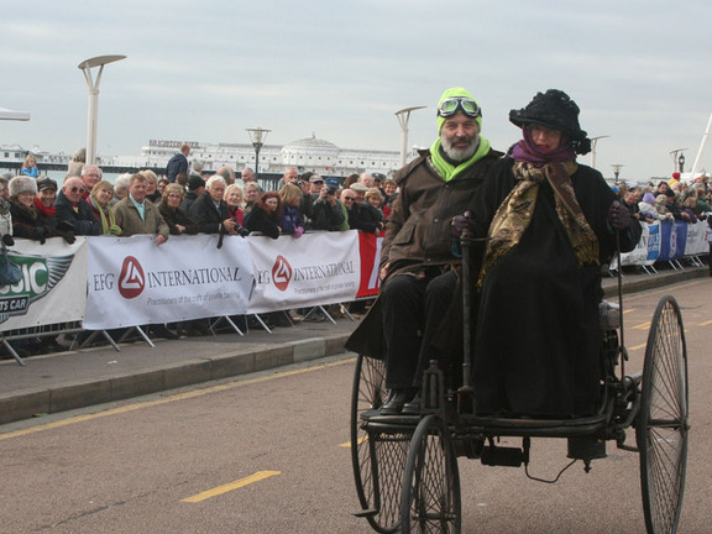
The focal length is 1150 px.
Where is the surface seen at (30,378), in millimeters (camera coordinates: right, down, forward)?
(-2905, 997, 10169)

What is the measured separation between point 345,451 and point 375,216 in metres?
9.11

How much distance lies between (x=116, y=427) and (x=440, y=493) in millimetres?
4941

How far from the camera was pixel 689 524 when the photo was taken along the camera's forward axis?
6134 millimetres

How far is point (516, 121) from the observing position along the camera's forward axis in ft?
17.0

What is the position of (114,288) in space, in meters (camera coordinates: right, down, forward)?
(-2.58, 0.23, 12.18)

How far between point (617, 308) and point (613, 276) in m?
19.0

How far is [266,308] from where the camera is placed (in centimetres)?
1430

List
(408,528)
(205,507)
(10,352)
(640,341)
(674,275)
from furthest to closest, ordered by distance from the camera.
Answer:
(674,275) > (640,341) > (10,352) > (205,507) > (408,528)

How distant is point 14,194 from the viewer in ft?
37.6

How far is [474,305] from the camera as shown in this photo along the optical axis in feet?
16.3

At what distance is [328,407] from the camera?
9.83 meters

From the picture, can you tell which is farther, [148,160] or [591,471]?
[148,160]

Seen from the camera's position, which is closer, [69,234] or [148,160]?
[69,234]

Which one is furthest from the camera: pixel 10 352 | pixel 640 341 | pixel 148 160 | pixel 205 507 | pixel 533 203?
pixel 148 160

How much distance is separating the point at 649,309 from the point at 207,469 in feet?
42.7

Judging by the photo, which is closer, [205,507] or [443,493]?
[443,493]

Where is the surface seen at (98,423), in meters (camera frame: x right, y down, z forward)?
(-2.07, 1.26, 9.17)

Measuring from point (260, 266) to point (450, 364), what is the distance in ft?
30.5

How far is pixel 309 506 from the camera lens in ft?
21.1

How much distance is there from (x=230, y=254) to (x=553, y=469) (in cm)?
710

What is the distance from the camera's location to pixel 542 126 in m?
5.14

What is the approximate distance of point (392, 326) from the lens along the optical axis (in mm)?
4996
